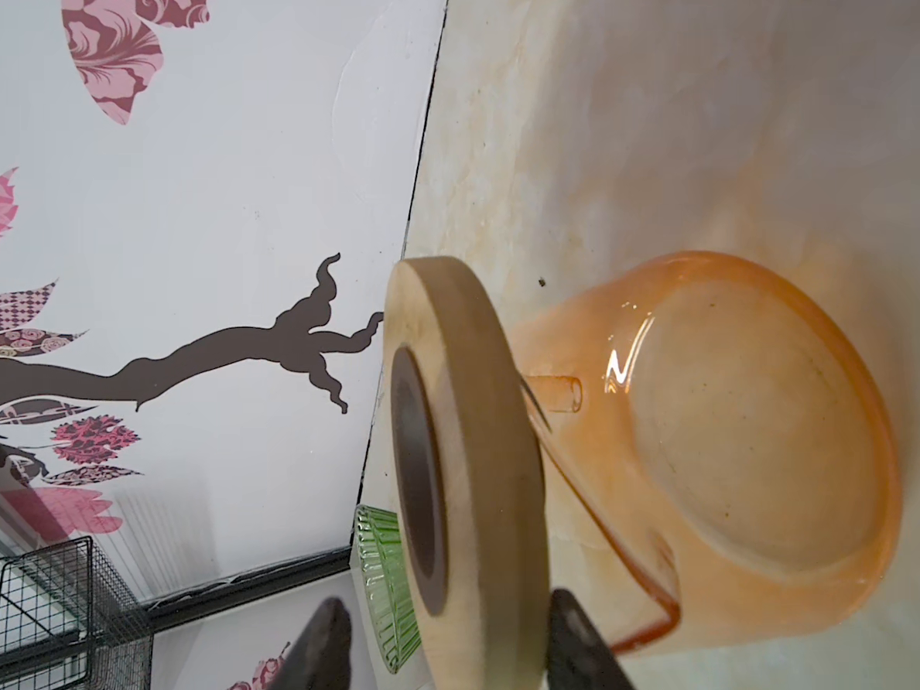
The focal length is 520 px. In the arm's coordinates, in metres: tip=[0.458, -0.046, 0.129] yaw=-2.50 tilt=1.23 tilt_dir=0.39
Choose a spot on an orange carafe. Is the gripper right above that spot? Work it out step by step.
Orange carafe: at (752, 445)
Where the gripper would land: (851, 493)
Error right in the image ≈ -0.028 m
Error up in the image ≈ 0.001 m
Image right, in the arm's axes = (cos(yaw), sin(yaw)) = (cos(-2.50), sin(-2.50)) = (-0.801, -0.598)
Image up, in the arm's axes = (-sin(yaw), cos(yaw)) = (0.598, -0.801)
Move = error right × image right + error up × image up = -0.028 × (-0.801, -0.598) + 0.001 × (0.598, -0.801) = (0.023, 0.016) m
New position = tip + move = (0.458, -0.046) + (0.023, 0.016) = (0.481, -0.030) m
Distance to move = √(0.023² + 0.016²) = 0.028 m
Lined up (within 0.02 m)? 0.028 ≥ 0.02, so no
